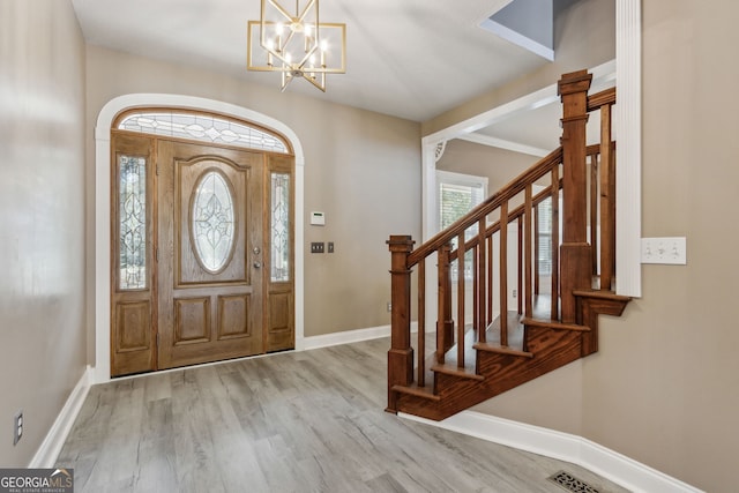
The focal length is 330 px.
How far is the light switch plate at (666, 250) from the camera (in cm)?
147.0
